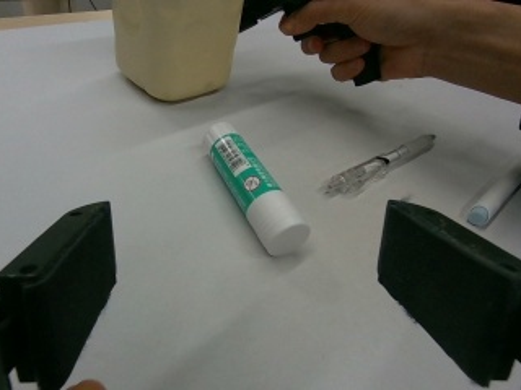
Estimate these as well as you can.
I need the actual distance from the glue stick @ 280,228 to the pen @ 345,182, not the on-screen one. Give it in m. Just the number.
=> 0.09
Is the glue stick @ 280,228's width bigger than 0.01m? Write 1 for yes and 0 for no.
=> 1
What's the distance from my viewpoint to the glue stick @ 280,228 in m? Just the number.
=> 0.18
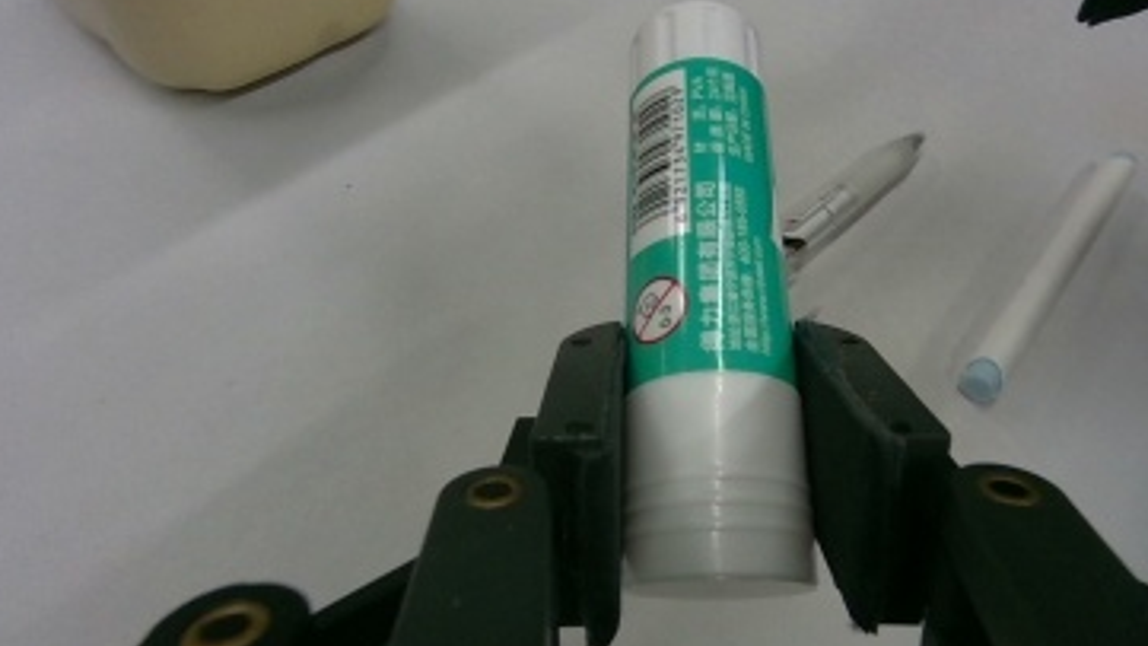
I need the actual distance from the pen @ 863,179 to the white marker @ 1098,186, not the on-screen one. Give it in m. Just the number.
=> 0.10
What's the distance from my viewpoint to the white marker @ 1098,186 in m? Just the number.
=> 0.27
